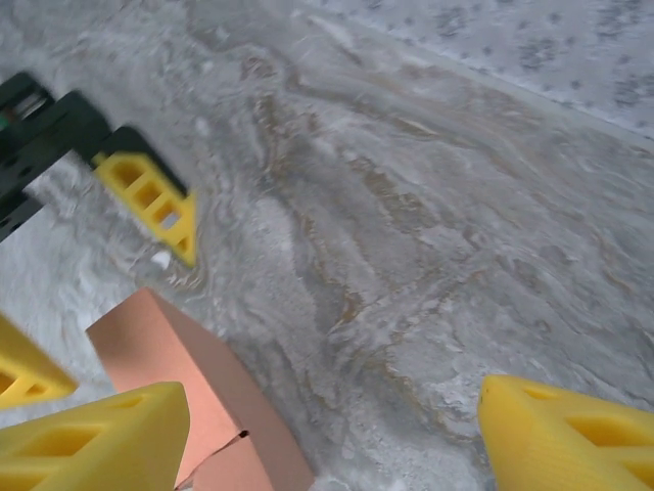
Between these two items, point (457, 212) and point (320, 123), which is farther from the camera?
point (320, 123)

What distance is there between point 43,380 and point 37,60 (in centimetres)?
58.4

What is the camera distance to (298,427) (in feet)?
1.097

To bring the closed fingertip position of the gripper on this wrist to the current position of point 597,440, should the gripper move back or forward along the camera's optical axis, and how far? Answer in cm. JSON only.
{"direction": "back", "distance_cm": 2.2}

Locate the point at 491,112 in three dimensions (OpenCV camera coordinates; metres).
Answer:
(0.200, -0.165, 0.489)

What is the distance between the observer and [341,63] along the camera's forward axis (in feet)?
1.760

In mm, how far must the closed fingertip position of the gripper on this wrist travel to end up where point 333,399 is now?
269

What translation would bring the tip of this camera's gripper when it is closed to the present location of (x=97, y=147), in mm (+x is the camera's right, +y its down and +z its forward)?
(-95, -75, 68)

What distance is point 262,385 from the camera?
0.350m

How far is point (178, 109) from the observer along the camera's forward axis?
507 mm

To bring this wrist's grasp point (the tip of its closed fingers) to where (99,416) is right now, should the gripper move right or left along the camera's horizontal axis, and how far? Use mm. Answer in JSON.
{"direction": "left", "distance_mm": 43}

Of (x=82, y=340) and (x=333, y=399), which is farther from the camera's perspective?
(x=82, y=340)

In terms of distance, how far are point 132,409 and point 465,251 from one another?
1.226 ft

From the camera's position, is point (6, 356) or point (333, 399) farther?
point (333, 399)

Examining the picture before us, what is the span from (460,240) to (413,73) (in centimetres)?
25.1

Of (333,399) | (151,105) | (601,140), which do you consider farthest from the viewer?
(151,105)

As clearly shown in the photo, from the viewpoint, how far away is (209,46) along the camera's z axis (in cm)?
56.1

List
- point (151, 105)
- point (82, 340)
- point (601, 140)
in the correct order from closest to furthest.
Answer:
point (82, 340), point (601, 140), point (151, 105)

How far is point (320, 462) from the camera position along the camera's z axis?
0.322 m

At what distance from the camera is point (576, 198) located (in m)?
0.429

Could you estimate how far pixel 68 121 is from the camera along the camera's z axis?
15.6 cm

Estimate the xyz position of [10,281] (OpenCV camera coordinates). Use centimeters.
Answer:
(-32.4, 3.7, 40.3)

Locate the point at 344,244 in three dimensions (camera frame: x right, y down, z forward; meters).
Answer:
(0.017, -0.001, 0.411)

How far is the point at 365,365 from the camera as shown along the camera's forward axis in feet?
1.167

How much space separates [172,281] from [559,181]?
0.428 metres

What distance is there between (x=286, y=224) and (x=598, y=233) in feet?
1.063

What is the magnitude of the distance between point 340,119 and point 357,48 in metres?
0.133
